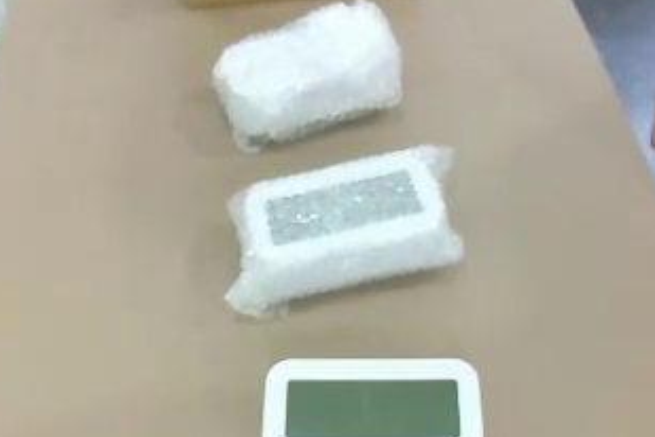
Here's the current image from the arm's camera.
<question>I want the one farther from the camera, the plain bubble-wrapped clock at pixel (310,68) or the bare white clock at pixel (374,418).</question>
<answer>The plain bubble-wrapped clock</answer>
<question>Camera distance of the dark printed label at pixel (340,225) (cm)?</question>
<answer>Approx. 53 cm</answer>
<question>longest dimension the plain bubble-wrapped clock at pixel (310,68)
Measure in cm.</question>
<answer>Approx. 15 cm</answer>
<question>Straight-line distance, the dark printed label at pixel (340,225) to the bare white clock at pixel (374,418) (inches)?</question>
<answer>Approx. 6 in</answer>
